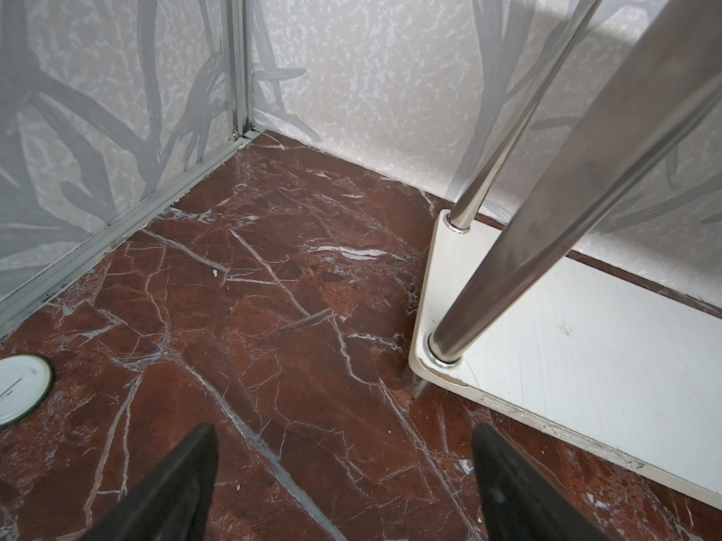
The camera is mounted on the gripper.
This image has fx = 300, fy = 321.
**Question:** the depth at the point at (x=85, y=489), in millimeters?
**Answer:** approx. 181mm

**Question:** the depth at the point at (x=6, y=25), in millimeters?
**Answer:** approx. 223mm

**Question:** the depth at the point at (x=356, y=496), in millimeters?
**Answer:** approx. 217mm

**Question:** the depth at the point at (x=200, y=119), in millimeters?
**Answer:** approx. 456mm

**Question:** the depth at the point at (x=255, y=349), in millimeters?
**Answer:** approx. 265mm

